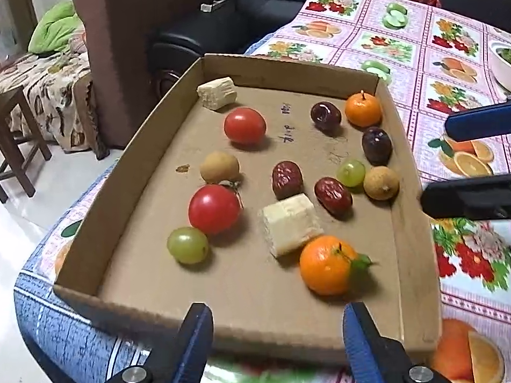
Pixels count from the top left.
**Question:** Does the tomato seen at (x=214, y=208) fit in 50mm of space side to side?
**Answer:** Yes.

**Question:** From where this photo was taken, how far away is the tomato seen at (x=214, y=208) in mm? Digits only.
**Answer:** 196

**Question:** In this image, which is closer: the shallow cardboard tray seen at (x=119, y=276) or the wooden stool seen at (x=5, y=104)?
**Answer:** shallow cardboard tray

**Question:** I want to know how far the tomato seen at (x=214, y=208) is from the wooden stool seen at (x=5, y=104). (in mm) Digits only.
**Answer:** 1697

